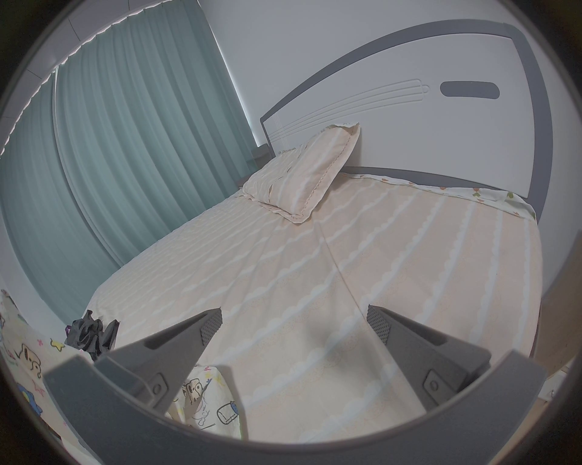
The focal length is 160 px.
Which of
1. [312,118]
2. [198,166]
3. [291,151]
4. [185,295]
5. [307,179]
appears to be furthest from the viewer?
[198,166]

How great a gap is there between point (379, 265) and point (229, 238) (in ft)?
1.48

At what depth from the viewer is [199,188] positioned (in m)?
1.27

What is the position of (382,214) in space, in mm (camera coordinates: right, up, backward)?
(220, 45, -344)

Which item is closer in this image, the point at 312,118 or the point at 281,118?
the point at 312,118

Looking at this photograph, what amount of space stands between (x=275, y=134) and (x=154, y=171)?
105.3 centimetres

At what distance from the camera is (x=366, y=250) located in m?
0.28

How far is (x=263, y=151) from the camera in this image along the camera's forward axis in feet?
4.28

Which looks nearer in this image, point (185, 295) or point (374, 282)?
point (374, 282)

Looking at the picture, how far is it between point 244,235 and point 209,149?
120.7cm

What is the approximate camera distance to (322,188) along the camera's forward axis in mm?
489

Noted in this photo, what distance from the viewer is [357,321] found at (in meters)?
0.18

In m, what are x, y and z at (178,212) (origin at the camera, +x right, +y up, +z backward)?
(-1.010, 0.178, -1.222)

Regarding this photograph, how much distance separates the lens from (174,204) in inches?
46.51

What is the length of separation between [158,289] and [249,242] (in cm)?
36.0

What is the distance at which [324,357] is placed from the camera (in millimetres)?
158

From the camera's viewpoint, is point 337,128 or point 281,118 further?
point 281,118

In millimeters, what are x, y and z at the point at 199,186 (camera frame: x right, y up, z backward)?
(-830, 415, -1267)

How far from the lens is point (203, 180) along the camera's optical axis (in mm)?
1270

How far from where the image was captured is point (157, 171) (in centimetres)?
102.1

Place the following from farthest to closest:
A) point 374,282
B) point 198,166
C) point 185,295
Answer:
point 198,166
point 185,295
point 374,282

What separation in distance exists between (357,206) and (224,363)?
448 mm

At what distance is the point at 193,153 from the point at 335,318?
5.057ft
